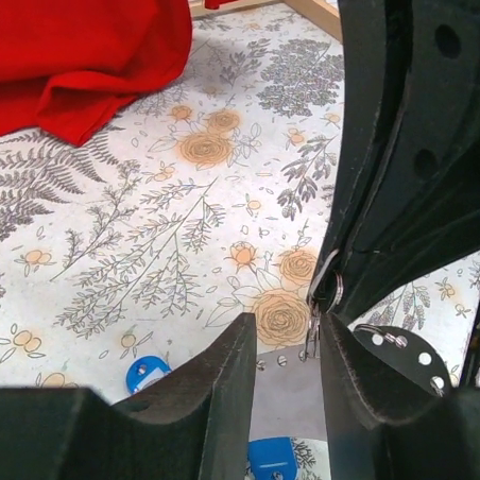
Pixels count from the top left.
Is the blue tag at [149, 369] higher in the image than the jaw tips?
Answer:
no
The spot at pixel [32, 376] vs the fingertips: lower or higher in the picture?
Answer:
lower
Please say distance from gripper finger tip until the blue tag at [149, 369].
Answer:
12.6cm
